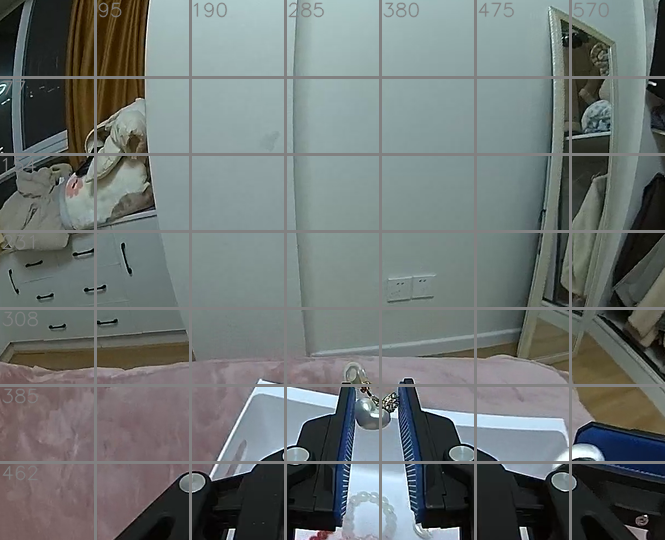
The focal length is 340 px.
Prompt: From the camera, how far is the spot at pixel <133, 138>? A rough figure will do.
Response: about 92 cm

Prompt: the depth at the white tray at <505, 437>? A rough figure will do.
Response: about 23 cm

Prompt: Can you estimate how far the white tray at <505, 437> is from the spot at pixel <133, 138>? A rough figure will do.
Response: about 123 cm

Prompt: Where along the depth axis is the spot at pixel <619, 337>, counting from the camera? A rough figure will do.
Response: about 112 cm

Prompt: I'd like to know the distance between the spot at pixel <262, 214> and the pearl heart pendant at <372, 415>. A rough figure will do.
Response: about 79 cm

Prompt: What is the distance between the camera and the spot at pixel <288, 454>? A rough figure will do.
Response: about 8 cm

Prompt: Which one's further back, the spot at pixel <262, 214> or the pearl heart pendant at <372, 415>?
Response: the spot at pixel <262, 214>

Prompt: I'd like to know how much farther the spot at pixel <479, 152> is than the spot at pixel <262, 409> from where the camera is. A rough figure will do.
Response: about 67 cm

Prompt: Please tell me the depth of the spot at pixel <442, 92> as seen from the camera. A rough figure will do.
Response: about 87 cm

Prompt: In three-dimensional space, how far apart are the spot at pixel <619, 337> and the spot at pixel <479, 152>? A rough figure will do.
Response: about 111 cm

